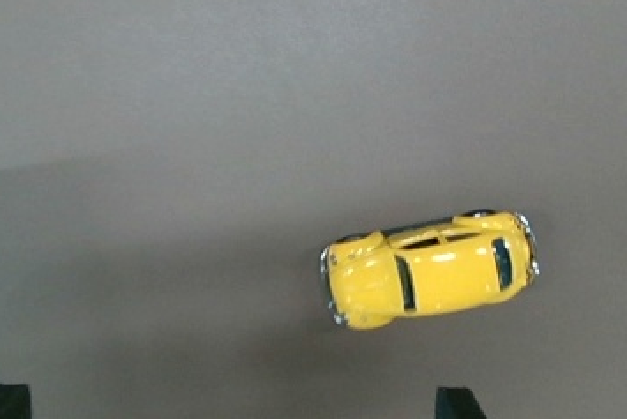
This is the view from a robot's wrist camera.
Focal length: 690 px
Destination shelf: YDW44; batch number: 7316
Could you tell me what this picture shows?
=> A small yellow toy car sits on a plain grey surface, seen from above, with two dark gripper tips at the bottom edge.
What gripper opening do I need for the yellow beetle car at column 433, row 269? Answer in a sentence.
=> I'd estimate 1.7 in.
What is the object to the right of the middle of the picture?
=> It is a yellow toy car.
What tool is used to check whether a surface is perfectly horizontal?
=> A spirit level
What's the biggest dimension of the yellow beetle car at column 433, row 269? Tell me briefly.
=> Approximately 4.2 in.
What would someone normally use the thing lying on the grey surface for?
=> It is normally used for play or for display in a collection.
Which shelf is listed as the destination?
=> The destination shelf is YDW44.
